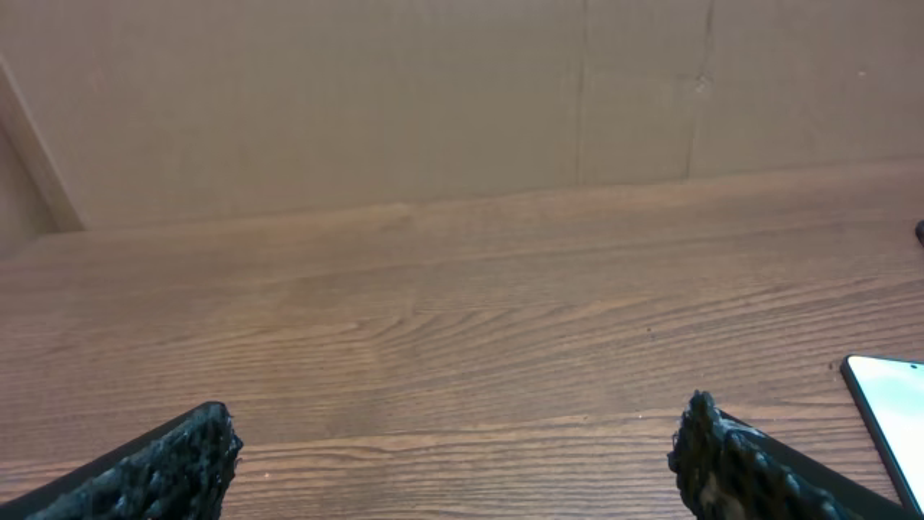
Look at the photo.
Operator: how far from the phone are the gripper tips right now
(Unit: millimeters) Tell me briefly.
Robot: Roughly 329 millimetres.
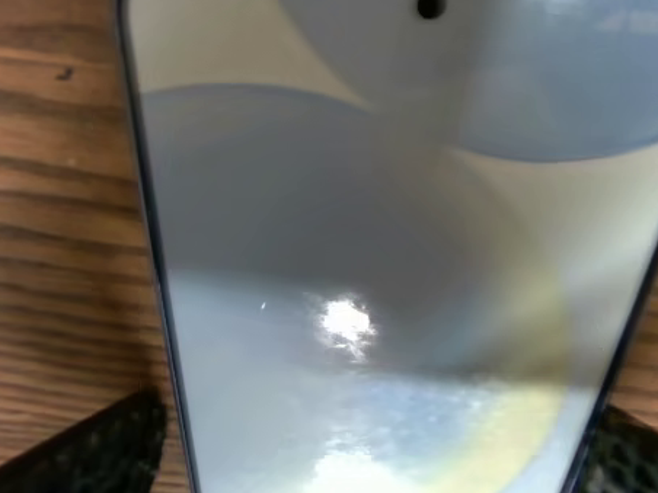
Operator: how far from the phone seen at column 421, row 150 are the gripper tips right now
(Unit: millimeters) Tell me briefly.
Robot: Roughly 56 millimetres.
